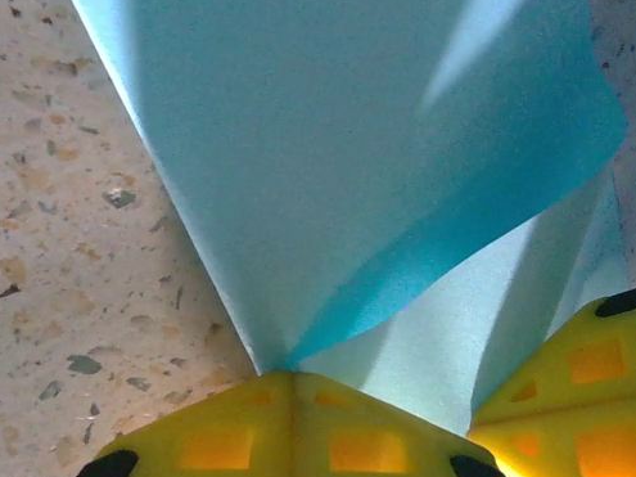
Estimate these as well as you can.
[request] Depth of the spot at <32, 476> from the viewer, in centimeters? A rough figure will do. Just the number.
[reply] 8
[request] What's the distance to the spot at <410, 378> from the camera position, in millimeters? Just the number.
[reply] 108
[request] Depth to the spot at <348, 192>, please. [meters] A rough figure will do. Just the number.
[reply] 0.09
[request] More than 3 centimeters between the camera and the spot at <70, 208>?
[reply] Yes
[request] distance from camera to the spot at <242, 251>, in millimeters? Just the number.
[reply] 83
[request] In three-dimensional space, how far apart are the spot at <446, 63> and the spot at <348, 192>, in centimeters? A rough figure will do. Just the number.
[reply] 3
